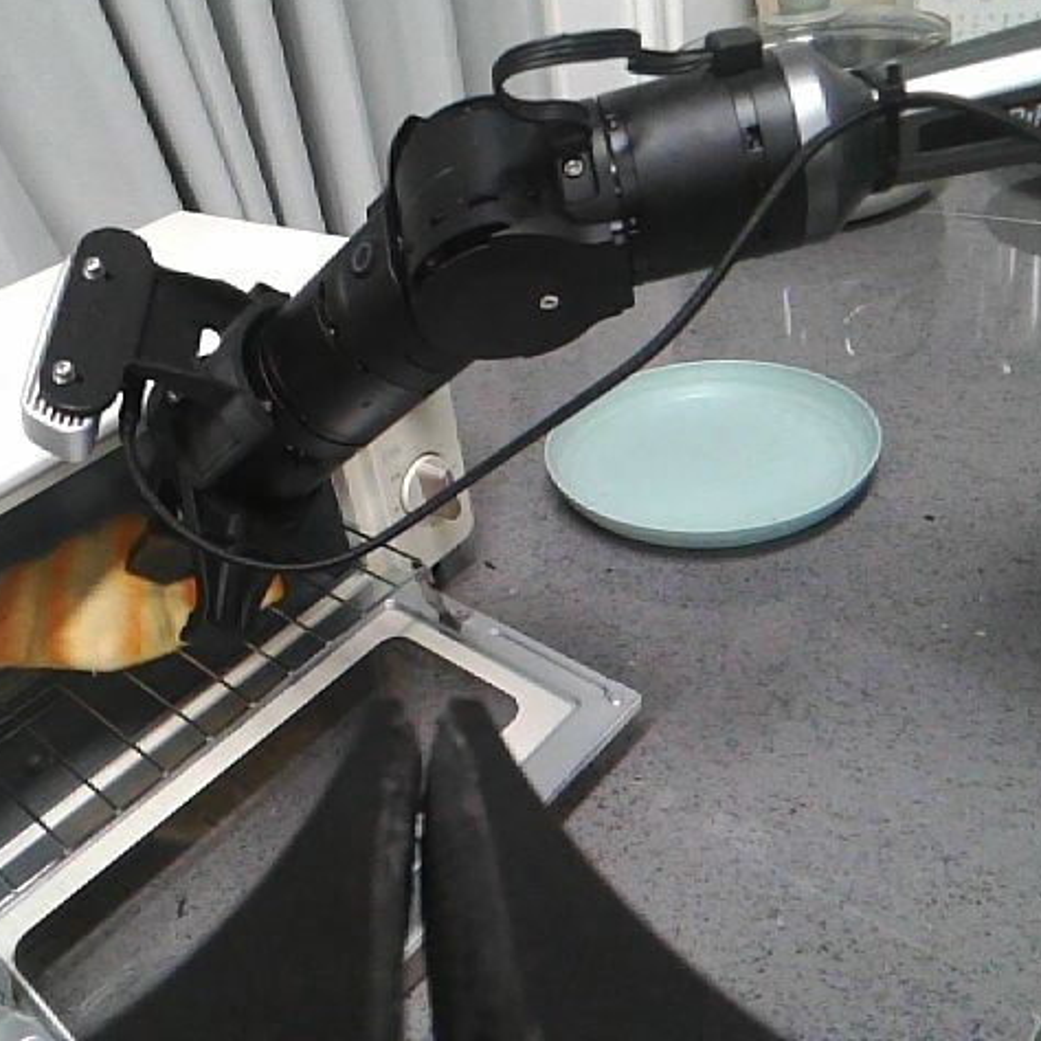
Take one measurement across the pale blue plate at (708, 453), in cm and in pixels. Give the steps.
True size ~ 19.5 cm
Opposite edges: (545, 454), (877, 454)
Size in pixels = 877 - 545 = 332 px
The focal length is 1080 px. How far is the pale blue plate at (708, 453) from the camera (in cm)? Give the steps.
Distance = focal length * true size / size in pixels = 1080 * 19.5 / 332 = 63.4 cm
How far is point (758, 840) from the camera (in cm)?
45.1
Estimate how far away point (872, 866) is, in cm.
43.2
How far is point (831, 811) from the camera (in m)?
0.456
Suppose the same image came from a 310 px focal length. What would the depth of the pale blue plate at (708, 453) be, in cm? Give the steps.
Distance = focal length * true size / size in pixels = 310 * 19.5 / 332 = 18.2 cm
